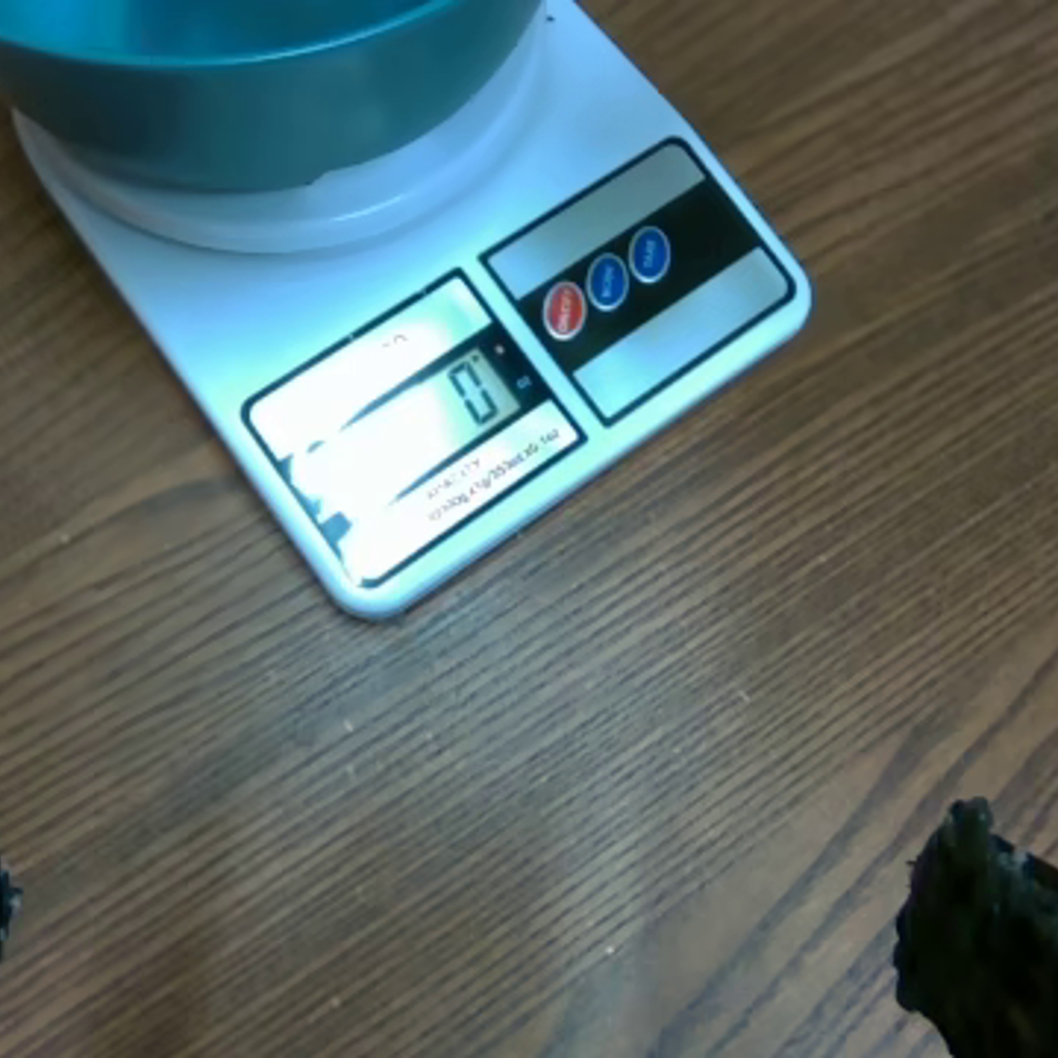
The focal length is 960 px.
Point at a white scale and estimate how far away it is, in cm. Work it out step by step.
Position in the image: (442, 321)
Edge pixels: (188, 383), (636, 68)
Apparent size = sqrt((636 - 188)^2 + (383 - 68)^2) = 548 px
Actual size ≈ 15.0 cm
Distance from the camera = focal length * actual size / apparent size = 960 * 15.0 / 548 = 26.3 cm
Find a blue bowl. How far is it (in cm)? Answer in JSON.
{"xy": [207, 92], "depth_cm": 17.2}
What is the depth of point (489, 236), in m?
0.248
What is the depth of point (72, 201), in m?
0.246
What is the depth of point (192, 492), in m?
0.248
